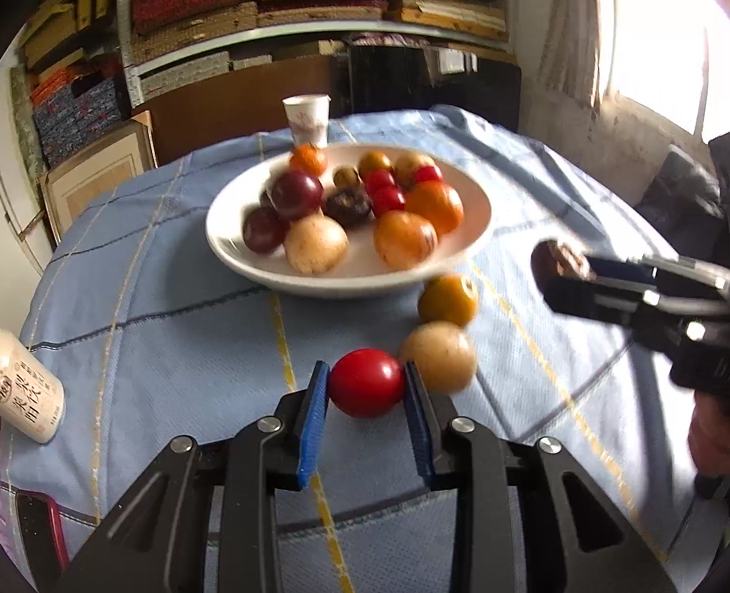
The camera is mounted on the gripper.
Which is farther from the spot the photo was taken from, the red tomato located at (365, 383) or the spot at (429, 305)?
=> The spot at (429, 305), it's more distant.
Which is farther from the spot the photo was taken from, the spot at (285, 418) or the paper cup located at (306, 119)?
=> The paper cup located at (306, 119), it's more distant.
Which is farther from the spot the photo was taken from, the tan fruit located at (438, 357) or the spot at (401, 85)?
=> The spot at (401, 85), it's more distant.
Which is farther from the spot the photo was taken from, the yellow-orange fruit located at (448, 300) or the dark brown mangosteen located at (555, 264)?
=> The yellow-orange fruit, it's more distant.
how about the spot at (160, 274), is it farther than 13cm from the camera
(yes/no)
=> yes
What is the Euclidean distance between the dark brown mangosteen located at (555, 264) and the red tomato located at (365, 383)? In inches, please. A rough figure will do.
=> approx 4in
